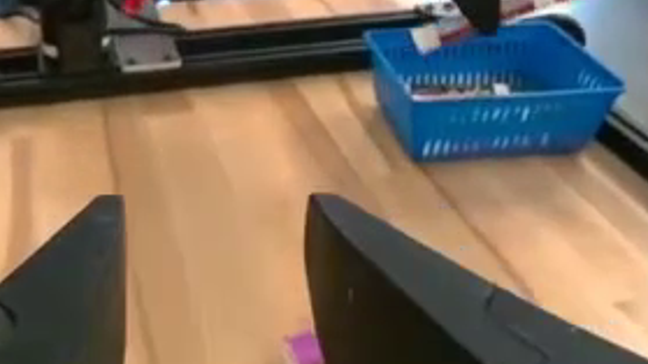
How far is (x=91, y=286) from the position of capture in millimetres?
74

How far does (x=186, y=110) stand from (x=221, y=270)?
0.188 meters

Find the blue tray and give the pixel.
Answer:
(493, 91)

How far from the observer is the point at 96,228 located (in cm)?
8.8

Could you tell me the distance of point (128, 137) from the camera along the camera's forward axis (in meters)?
0.556

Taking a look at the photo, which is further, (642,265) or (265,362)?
(642,265)

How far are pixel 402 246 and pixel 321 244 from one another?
0.014 m

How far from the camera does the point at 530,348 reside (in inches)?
2.82

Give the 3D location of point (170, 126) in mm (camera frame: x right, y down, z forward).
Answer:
(-117, -42, 573)

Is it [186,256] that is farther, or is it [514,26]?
[514,26]

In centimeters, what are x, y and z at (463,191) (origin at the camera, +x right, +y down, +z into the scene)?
(8.9, 0.5, 53.7)

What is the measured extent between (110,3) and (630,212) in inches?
16.97

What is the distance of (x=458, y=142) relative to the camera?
0.554 m

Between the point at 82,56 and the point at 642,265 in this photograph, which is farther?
the point at 82,56

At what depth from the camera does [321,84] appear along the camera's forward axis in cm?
64.4

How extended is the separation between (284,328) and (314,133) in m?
0.199

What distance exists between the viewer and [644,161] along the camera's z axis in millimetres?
566

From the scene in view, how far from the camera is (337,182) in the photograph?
0.532m
